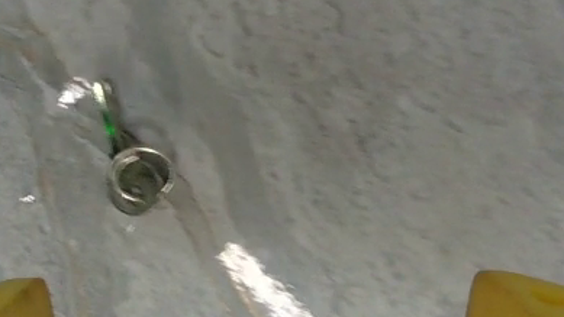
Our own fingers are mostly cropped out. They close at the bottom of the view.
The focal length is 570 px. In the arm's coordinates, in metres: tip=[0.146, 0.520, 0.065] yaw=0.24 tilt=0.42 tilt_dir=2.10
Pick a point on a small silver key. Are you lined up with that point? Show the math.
Small silver key: at (131, 165)
Going straight down, the gripper lands at: (284, 228)
Gap right in the image ≈ -0.036 m
Gap up in the image ≈ 0.016 m
Image right, in the arm's axes = (cos(yaw), sin(yaw)) = (cos(0.24), sin(0.24)) = (0.971, 0.238)
Image up, in the arm's axes = (-sin(yaw), cos(yaw)) = (-0.238, 0.971)
Move = gap right * image right + gap up * image up = -0.036 * (0.971, 0.238) + 0.016 * (-0.238, 0.971) = (-0.039, 0.007) m
New position = tip + move = (0.146, 0.520) + (-0.039, 0.007) = (0.107, 0.527) m
Length of the move = sqrt((-0.039)^2 + 0.007^2) = 0.040 m
Lined up (within 0.02 m)? 0.040 >= 0.02, so no
